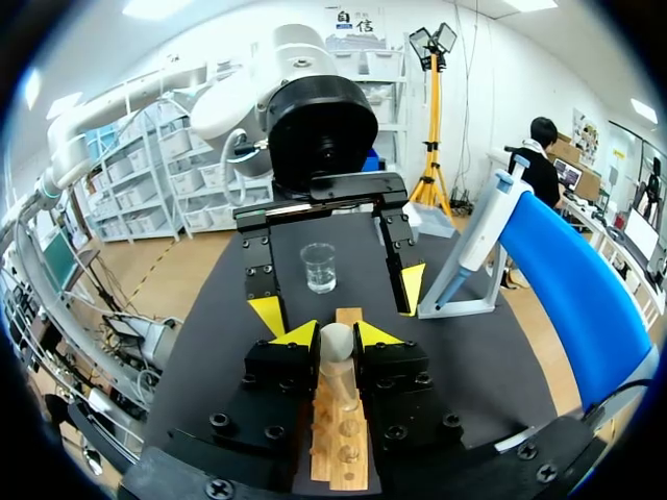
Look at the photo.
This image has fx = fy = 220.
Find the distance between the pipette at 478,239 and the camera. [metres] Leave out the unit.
0.207
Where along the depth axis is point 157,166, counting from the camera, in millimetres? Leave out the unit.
1704
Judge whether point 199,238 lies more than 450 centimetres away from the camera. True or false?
false
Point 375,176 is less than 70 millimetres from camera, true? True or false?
false
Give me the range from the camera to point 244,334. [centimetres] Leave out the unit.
35.3
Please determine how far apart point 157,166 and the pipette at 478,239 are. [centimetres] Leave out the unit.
274.1
